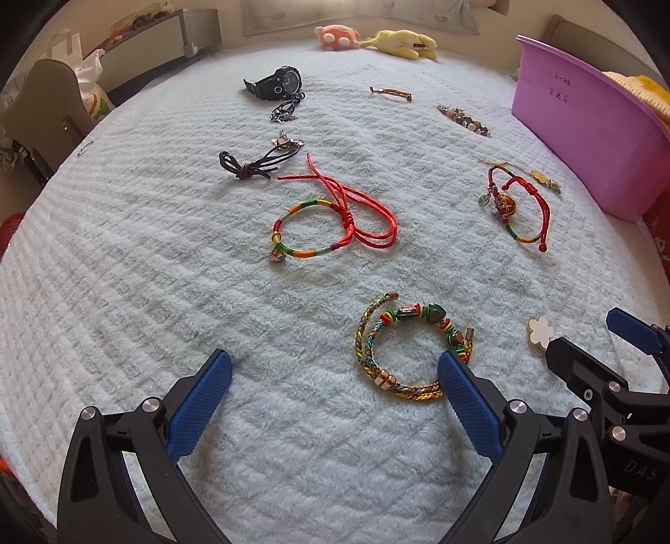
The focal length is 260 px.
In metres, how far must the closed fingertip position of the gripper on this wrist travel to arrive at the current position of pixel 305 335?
0.021

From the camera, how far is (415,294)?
0.426 feet

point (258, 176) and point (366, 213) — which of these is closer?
point (366, 213)

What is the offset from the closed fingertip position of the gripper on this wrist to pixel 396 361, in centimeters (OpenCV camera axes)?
(2.8, 0.2, -2.0)

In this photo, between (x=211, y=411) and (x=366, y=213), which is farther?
(x=366, y=213)

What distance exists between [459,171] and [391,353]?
0.565ft

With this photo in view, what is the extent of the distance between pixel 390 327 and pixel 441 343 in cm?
2.7

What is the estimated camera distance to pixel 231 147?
0.208 meters

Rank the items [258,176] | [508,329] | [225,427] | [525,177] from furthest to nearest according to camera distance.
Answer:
[525,177]
[258,176]
[508,329]
[225,427]

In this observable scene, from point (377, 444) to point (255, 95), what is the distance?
16.97 inches

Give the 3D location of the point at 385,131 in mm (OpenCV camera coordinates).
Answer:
(50, -149, 223)

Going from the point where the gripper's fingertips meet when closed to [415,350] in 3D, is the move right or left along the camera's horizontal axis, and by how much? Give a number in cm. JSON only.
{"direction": "right", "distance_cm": 3.8}

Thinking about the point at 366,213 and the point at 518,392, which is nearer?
the point at 518,392

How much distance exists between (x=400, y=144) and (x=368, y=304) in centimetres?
16.9

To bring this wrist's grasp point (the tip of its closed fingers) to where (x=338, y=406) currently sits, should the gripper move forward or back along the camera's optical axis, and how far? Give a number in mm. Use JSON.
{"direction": "back", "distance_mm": 31}

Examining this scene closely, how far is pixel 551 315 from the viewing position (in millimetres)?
122

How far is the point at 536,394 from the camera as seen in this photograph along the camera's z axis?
0.317 ft

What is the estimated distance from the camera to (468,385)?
0.082m

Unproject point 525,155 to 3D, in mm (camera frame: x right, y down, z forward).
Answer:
(249, -163, 237)

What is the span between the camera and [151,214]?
16.2cm

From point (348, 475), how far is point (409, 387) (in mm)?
47

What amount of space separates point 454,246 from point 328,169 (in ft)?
0.355

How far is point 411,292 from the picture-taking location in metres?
0.130

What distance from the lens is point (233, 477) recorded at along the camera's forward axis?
7.9cm

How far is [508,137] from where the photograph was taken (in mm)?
262

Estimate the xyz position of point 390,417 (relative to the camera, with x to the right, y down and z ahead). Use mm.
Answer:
(23, 59, 97)

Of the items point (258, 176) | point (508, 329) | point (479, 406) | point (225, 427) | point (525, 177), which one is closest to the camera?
point (479, 406)
